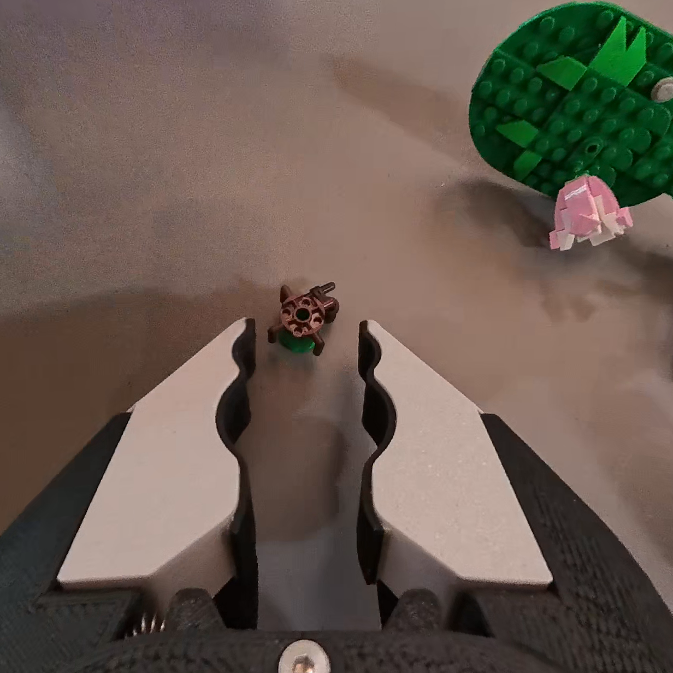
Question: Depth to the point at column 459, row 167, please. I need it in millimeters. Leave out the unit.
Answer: 217

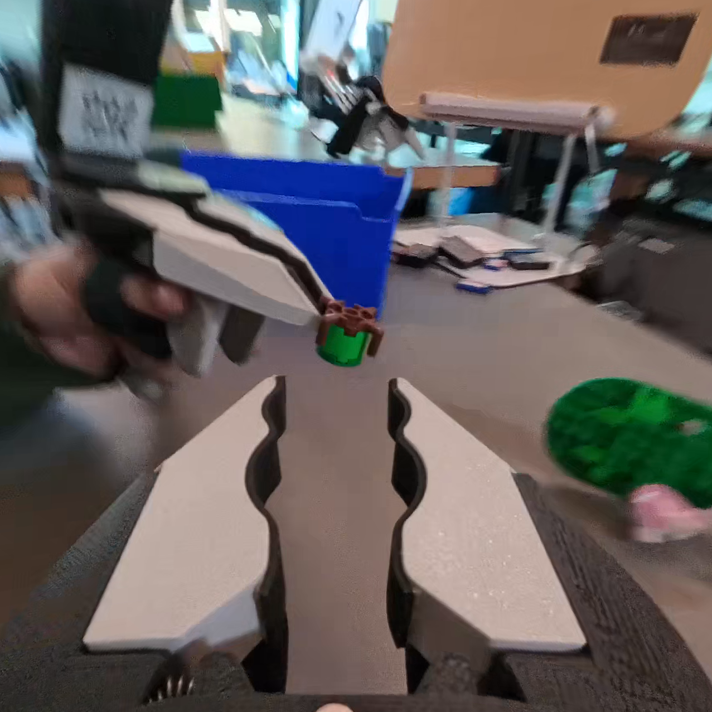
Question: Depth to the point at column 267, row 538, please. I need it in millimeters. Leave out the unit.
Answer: 74

